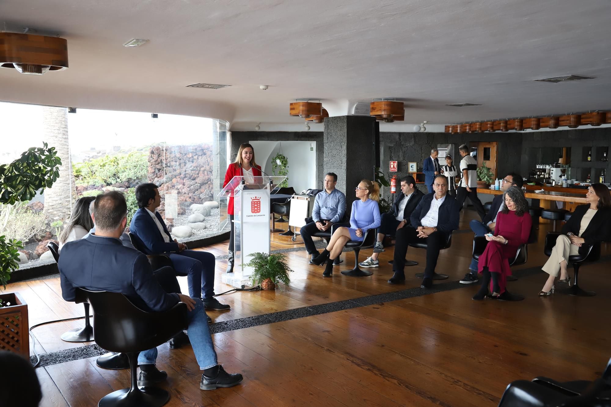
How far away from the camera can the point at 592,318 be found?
4.80 m

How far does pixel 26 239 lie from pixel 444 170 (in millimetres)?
9526

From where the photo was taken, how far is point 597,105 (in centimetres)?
864

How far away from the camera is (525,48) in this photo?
4.11 metres

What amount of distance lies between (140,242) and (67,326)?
1.07 meters

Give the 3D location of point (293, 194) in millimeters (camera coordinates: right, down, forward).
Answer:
(-281, -208, 11102)

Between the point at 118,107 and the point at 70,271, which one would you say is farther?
the point at 118,107

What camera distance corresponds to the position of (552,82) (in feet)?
19.8

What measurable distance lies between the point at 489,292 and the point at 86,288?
14.2 ft

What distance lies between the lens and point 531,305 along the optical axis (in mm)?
5219

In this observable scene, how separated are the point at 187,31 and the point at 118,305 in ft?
6.67

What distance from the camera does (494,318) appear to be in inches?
188

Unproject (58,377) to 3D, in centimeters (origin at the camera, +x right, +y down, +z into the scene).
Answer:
(-175, 123, 347)

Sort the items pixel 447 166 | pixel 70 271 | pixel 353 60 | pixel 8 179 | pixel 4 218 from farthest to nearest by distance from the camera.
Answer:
pixel 447 166, pixel 4 218, pixel 353 60, pixel 8 179, pixel 70 271

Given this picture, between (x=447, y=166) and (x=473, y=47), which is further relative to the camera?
(x=447, y=166)

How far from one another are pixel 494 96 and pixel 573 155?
767 centimetres

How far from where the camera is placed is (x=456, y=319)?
473 cm

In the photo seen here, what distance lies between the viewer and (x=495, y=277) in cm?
536

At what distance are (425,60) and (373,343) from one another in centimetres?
265

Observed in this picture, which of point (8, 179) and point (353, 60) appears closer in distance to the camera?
point (8, 179)

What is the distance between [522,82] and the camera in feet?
19.8

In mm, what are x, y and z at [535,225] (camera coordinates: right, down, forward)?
(4992, 478, 10625)

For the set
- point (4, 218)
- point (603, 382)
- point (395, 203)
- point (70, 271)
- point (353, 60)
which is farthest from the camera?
point (395, 203)
